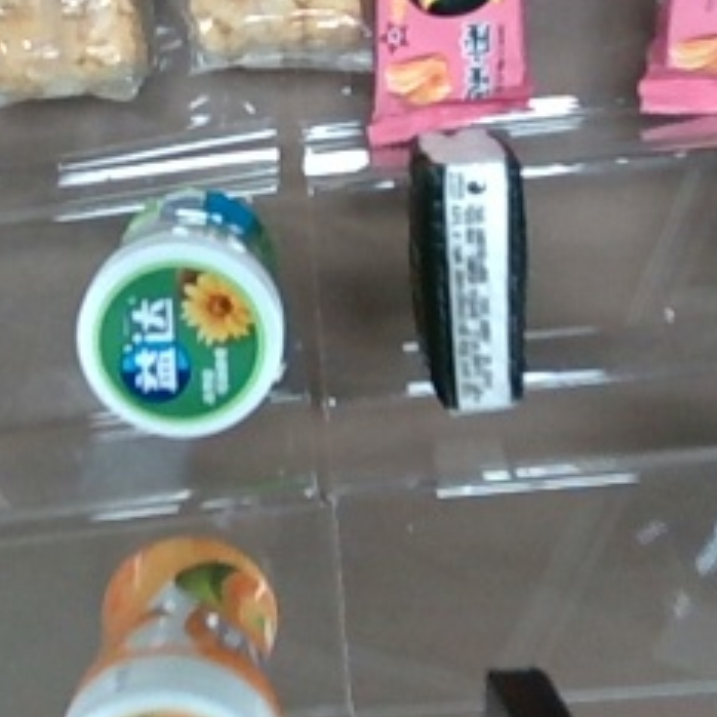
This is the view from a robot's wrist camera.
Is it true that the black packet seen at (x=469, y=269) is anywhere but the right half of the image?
no
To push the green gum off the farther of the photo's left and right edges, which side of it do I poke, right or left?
left
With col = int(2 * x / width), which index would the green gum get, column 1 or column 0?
column 0
